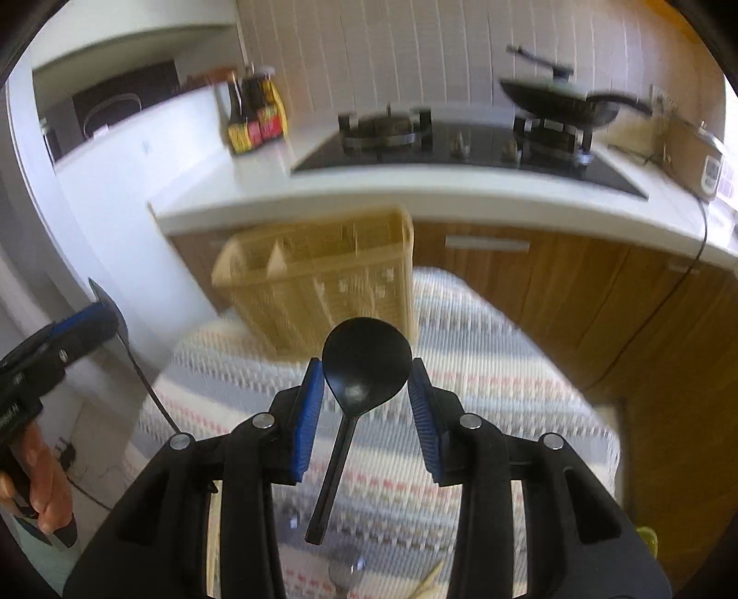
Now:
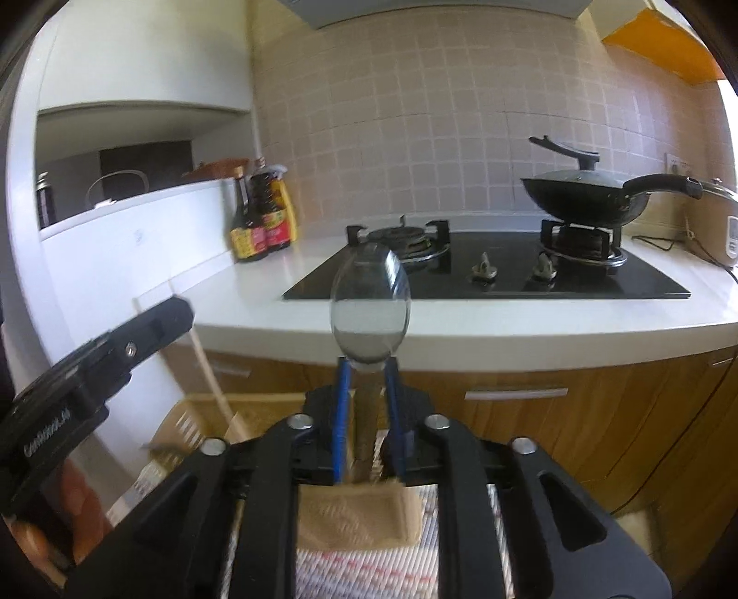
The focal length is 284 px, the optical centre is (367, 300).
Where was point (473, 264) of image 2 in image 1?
[451, 143]
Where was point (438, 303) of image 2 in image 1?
[422, 169]
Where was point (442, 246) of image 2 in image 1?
[425, 130]
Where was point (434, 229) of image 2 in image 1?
[417, 118]
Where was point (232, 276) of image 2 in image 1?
[231, 168]
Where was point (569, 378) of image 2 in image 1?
[531, 235]
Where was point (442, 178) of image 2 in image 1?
[425, 73]
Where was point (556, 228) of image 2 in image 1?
[528, 124]
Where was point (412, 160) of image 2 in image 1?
[396, 57]
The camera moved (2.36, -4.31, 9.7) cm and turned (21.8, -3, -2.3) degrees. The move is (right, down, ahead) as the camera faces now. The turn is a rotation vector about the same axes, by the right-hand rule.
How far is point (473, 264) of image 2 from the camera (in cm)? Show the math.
In image 1: (451, 143)
Lens distortion: too large to triangulate
Depth by eye ≈ 47.1 cm
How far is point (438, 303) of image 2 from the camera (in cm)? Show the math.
In image 1: (422, 169)
Lens distortion: too large to triangulate
Depth by eye ≈ 36.1 cm
